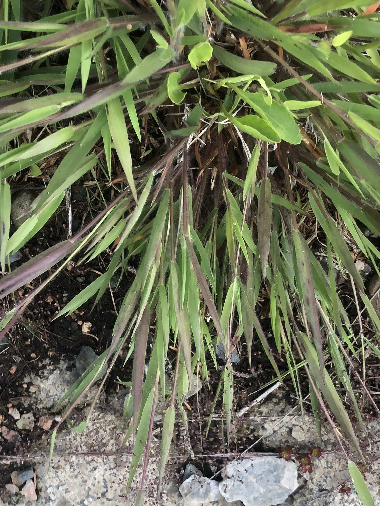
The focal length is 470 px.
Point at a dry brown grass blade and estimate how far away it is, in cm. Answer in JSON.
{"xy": [140, 362], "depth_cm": 24.8}
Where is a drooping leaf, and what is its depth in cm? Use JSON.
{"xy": [329, 391], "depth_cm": 25.4}
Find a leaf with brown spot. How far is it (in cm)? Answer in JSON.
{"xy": [308, 294], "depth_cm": 24.5}
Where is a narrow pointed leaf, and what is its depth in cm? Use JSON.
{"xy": [264, 223], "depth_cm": 23.8}
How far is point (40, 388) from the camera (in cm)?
34.3
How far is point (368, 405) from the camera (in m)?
0.341
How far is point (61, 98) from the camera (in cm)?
20.8
